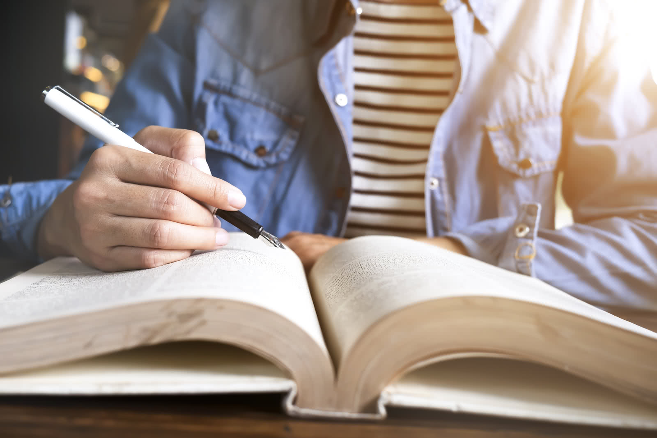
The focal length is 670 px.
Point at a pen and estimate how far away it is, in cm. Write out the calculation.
Position in the image: (126, 141)
Edges: (45, 89), (284, 247)
Size in pixels = √((284 − 45)² + (247 − 89)²) = 287 px
True size ≈ 13.3 cm
Distance from the camera = focal length × true size ÷ size in pixels = 670 × 13.3 ÷ 287 = 31.0 cm
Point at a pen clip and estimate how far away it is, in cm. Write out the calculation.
Position in the image: (85, 105)
Edges: (49, 86), (118, 127)
Size in pixels = √((118 − 49)² + (127 − 86)²) = 80 px
True size ≈ 3.7 cm
Distance from the camera = focal length × true size ÷ size in pixels = 670 × 3.7 ÷ 80 = 31.0 cm
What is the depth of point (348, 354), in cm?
23.3
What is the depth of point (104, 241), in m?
0.298
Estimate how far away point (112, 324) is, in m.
0.232
